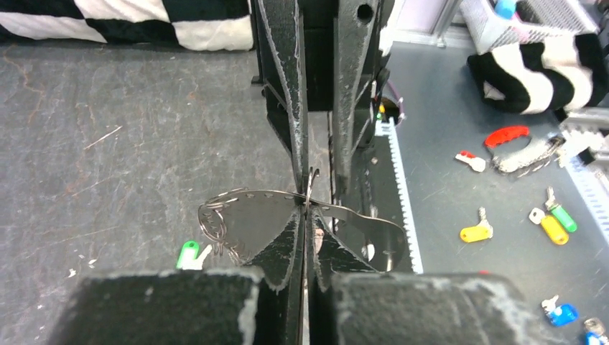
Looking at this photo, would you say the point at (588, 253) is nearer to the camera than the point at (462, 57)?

Yep

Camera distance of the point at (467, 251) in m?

About 0.48 metres

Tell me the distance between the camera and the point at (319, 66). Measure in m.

About 0.18 metres

